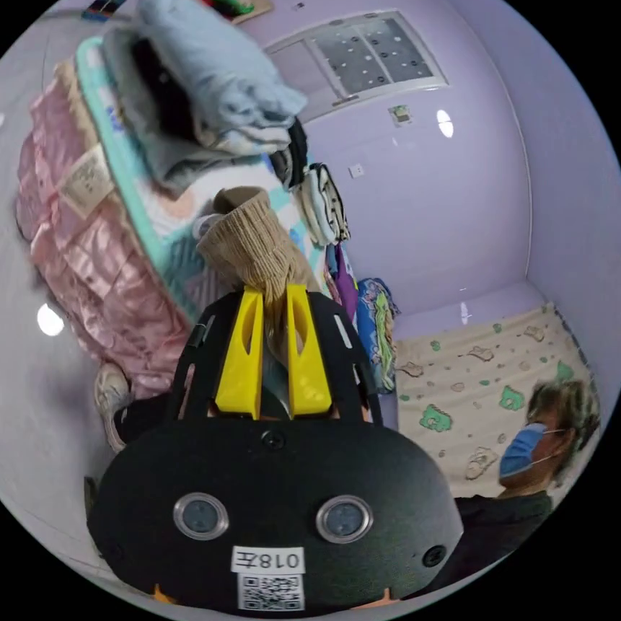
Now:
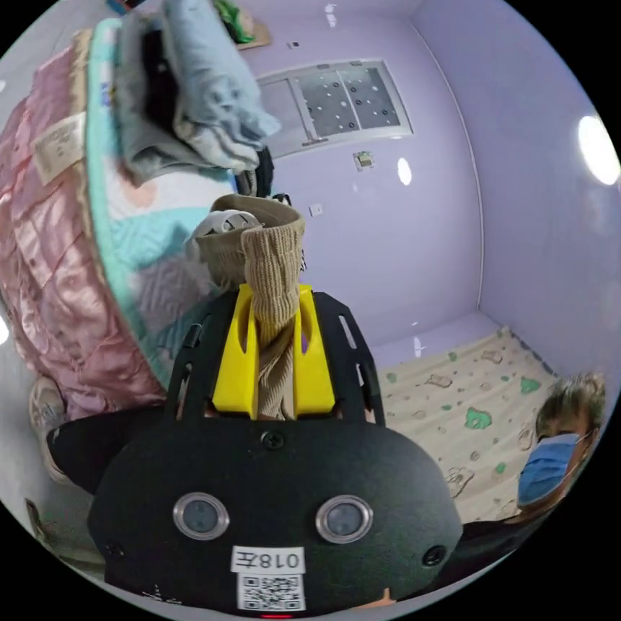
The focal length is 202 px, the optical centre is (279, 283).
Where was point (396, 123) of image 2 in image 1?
[428, 74]
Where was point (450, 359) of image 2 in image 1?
[494, 331]
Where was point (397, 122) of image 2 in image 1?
[429, 72]
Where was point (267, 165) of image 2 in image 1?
[299, 137]
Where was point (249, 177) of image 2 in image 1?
[284, 154]
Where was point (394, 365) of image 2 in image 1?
[438, 332]
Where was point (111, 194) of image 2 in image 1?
[152, 214]
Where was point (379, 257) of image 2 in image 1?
[424, 217]
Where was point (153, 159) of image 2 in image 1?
[184, 171]
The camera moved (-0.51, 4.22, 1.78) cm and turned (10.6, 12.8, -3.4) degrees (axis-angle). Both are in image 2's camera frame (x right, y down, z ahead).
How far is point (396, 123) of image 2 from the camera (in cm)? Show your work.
Match in image 1: (428, 74)
Lens distortion: too large to triangulate
Depth ≈ 142.2 cm
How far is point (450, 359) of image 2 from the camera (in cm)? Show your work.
Match in image 1: (494, 331)
Lens distortion: too large to triangulate
Depth ≈ 150.8 cm
